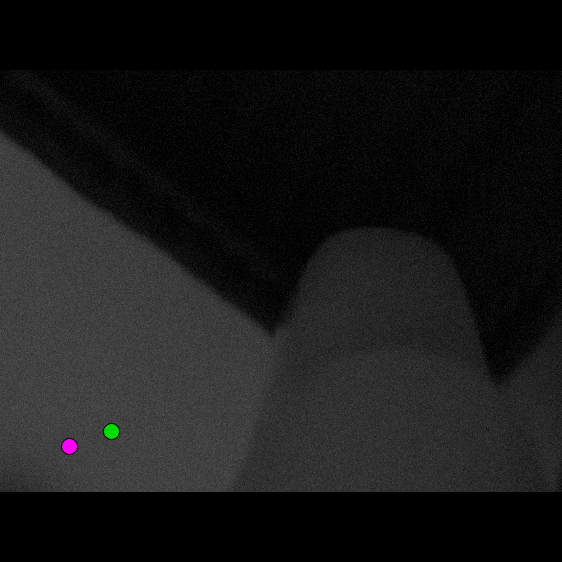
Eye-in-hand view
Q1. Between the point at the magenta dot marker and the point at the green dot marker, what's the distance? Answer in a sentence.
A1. The distance is about 1.3 cm.

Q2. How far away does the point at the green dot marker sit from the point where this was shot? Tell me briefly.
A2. Looks like 32.7 cm.

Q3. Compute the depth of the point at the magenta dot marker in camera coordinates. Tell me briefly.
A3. Estimated at 32.6 cm.

